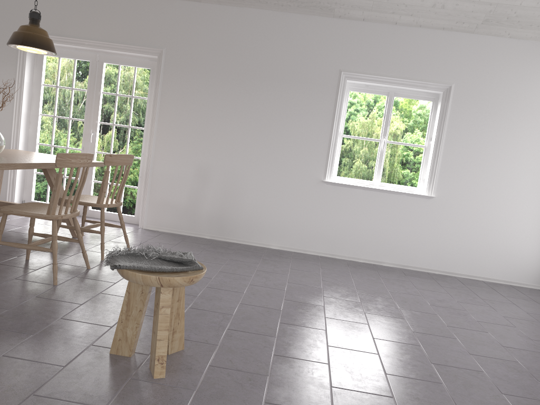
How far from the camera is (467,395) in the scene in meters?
2.38

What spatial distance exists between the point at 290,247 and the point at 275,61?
6.90 ft

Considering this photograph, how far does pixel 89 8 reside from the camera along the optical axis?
5349 millimetres

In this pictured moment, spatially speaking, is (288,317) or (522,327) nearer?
(288,317)

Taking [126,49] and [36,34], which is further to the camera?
[126,49]

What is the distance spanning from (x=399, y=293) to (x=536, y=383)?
1576 millimetres

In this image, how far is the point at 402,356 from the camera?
2763 mm

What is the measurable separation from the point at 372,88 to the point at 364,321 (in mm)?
2989

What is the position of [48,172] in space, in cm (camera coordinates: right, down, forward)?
(-204, -28, 431)

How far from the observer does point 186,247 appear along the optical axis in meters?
4.87

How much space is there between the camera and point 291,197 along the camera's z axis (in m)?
5.35

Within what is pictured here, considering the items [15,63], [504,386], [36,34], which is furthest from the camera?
[15,63]

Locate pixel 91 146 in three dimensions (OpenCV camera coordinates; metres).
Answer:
(-2.17, -0.68, 5.70)

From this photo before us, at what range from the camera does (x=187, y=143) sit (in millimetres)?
5394

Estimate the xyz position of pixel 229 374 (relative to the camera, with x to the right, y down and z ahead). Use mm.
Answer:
(-197, 828, 2250)

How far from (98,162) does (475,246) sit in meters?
4.18

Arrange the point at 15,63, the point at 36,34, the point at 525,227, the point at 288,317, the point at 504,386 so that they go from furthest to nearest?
the point at 15,63 > the point at 525,227 > the point at 36,34 > the point at 288,317 > the point at 504,386

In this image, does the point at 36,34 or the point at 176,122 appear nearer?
the point at 36,34

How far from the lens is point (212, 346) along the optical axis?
2.55 meters

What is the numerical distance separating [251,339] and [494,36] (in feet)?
13.9

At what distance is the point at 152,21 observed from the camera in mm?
5301

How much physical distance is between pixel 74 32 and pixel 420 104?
405cm

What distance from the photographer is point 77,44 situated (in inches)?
214
